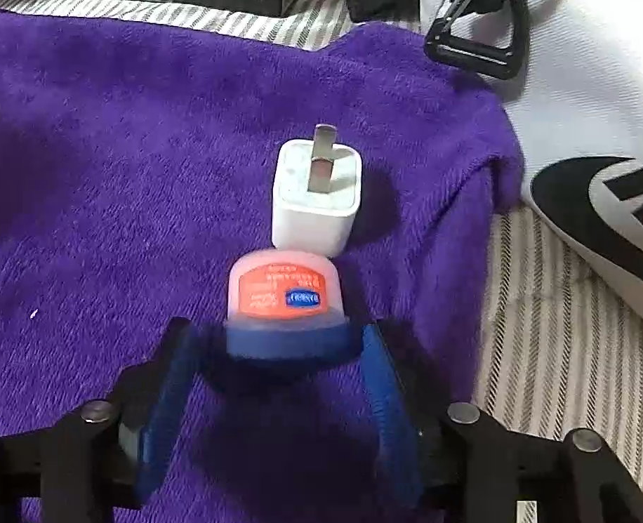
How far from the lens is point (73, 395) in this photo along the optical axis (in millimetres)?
117

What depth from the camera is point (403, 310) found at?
0.140 meters

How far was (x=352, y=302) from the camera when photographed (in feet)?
0.464

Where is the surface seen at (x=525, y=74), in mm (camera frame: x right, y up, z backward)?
(67, 58, -118)

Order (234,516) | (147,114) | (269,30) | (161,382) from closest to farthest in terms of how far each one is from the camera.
(161,382) < (234,516) < (147,114) < (269,30)

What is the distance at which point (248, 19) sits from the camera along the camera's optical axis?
8.36 inches

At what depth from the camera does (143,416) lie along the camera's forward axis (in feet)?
0.236

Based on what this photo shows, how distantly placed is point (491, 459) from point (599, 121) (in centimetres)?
10.2

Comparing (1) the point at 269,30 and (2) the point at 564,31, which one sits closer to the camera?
(2) the point at 564,31

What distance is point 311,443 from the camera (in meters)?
0.122

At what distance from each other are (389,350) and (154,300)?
8.0 cm

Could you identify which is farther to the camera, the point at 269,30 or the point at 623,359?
the point at 269,30

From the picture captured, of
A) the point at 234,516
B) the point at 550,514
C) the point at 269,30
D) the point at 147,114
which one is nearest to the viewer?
the point at 550,514

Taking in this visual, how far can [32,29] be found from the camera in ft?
0.491

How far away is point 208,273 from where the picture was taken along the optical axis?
14.1 cm

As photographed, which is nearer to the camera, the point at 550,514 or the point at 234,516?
the point at 550,514

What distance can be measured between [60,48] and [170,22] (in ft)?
0.239

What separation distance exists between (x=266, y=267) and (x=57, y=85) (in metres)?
0.145

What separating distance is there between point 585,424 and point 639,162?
0.316 ft

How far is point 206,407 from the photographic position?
0.122 metres

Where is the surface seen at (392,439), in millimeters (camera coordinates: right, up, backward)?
(15, -35, -80)

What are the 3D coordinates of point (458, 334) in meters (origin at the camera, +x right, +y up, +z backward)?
(0.037, -0.020, -0.111)

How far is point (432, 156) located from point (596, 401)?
0.116 meters
